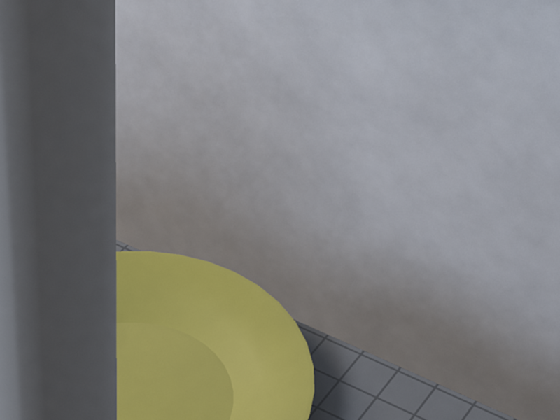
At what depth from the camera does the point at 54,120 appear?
0.39 m

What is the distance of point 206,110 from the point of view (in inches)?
52.65

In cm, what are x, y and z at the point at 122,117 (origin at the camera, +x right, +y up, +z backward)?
(-13.8, 8.1, -140.3)

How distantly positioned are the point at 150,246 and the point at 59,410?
3.405ft

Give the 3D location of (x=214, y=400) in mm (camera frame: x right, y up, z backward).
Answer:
(-41, -120, -1012)

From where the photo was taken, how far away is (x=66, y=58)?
38.7cm

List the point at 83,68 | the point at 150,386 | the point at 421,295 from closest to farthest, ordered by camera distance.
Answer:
the point at 83,68
the point at 150,386
the point at 421,295

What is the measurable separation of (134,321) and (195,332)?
4.3cm

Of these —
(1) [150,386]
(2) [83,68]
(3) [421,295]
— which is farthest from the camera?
(3) [421,295]

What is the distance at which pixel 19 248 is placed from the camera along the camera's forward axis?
1.354 feet

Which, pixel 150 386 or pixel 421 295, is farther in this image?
pixel 421 295

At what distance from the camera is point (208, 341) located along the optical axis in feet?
3.44

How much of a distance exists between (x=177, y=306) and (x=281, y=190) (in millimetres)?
293

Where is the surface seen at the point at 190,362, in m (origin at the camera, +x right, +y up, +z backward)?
(-0.058, -0.098, -1.037)

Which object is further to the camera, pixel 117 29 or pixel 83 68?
pixel 117 29

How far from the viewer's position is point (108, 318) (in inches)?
17.95

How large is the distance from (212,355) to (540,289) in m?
0.32

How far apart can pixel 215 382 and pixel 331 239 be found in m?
0.34

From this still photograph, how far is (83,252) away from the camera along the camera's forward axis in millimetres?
427

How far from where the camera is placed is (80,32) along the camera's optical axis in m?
0.39

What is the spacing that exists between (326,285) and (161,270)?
1.054 ft

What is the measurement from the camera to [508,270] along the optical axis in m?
1.25
